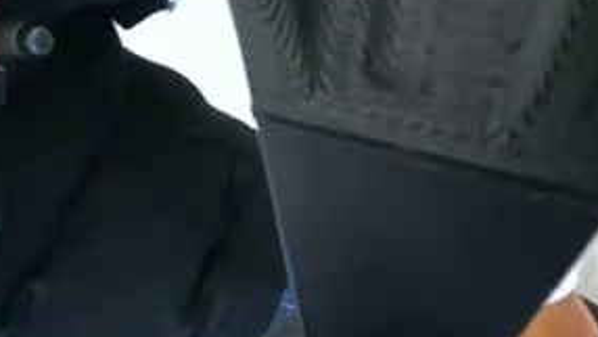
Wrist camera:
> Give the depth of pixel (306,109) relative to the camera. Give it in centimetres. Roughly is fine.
About 5 cm
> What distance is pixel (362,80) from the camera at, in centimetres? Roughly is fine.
About 5 cm
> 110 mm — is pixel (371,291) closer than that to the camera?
Yes
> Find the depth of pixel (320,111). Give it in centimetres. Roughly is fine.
About 5 cm
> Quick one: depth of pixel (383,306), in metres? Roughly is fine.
About 0.06 m
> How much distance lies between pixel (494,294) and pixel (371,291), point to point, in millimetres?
About 11 mm
